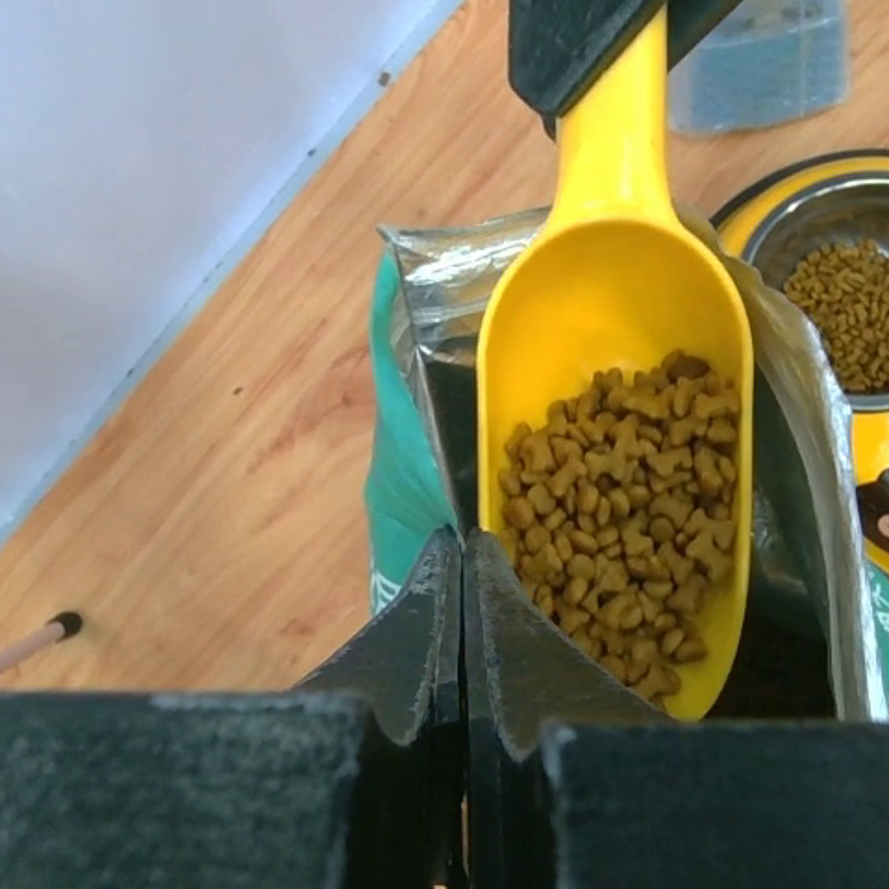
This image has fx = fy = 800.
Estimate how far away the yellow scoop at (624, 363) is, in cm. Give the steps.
Actual size ≈ 5.7 cm
Opposite edges: (476, 363), (752, 363)
Size in the image = 752 - 476 = 276 px
Distance from the camera = focal length * actual size / size in the image = 800 * 5.7 / 276 = 16.5 cm
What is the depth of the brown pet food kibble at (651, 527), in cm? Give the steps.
Actual size ≈ 4.9 cm
Opposite edges: (505, 522), (734, 530)
Size in the image = sqrt((734 - 505)^2 + (530 - 522)^2) = 229 px
Distance from the camera = focal length * actual size / size in the image = 800 * 4.9 / 229 = 17.1 cm
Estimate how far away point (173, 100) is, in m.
0.521
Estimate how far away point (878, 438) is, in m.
0.405
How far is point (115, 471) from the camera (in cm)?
61.7
